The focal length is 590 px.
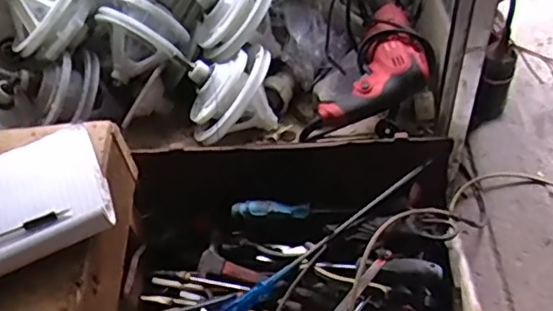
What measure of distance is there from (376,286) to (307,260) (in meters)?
0.105

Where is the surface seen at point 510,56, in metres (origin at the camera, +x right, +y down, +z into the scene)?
(0.369, -0.154, 0.945)

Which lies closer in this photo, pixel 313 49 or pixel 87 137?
pixel 87 137

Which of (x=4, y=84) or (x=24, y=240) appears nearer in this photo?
(x=24, y=240)

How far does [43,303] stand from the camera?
1.987ft

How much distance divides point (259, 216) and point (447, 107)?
11.89 inches

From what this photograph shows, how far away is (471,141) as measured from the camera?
1.102 meters

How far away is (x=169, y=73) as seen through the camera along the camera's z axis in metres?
0.991

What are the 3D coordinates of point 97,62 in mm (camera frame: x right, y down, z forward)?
(-269, -138, 916)

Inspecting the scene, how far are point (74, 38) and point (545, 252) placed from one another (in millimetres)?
820

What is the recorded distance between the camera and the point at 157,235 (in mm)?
889

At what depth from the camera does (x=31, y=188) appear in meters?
0.699

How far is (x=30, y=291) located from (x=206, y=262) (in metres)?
0.285

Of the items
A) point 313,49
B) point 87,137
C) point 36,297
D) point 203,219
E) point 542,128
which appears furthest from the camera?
point 542,128

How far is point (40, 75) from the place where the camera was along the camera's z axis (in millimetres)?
914

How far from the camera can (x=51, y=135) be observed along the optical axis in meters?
0.762

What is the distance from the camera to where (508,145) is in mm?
1098

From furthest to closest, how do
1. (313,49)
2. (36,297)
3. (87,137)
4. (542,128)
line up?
(542,128)
(313,49)
(87,137)
(36,297)

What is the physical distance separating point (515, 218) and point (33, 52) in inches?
31.84

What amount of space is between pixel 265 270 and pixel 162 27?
38.9 centimetres

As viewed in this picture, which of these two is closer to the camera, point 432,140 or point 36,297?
point 36,297

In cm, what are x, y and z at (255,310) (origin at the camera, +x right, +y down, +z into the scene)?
(-3.0, 22.2, 83.5)

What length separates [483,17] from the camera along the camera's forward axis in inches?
27.27
